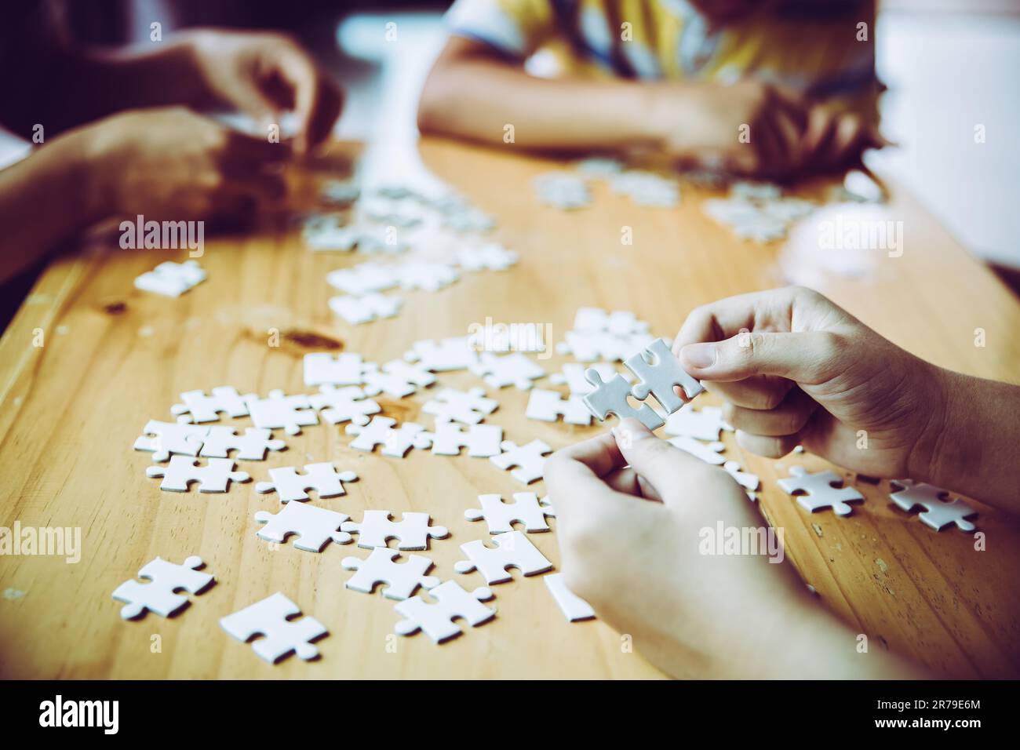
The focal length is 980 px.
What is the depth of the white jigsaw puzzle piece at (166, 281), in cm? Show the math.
Edge pixels: (144, 291), (198, 262)
Physical size ≈ 2.7 cm
Size in the image = √((198 - 144)² + (291 - 262)²) = 61 px
Distance = focal length · physical size / size in the image = 980 · 2.7 / 61 = 43.4 cm
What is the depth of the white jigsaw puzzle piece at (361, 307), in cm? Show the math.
Edge pixels: (329, 307), (402, 303)
Physical size ≈ 3.1 cm
Size in the image = √((402 - 329)² + (307 - 303)²) = 73 px
Distance = focal length · physical size / size in the image = 980 · 3.1 / 73 = 41.6 cm
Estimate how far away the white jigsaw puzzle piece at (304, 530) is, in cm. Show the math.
Edge pixels: (255, 515), (351, 540)
Physical size ≈ 2.9 cm
Size in the image = √((351 - 255)² + (540 - 515)²) = 99 px
Distance = focal length · physical size / size in the image = 980 · 2.9 / 99 = 28.7 cm
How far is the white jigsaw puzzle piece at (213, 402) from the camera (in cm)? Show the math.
Edge pixels: (171, 409), (256, 397)
Physical size ≈ 3.0 cm
Size in the image = √((256 - 171)² + (409 - 397)²) = 86 px
Distance = focal length · physical size / size in the image = 980 · 3.0 / 86 = 34.2 cm
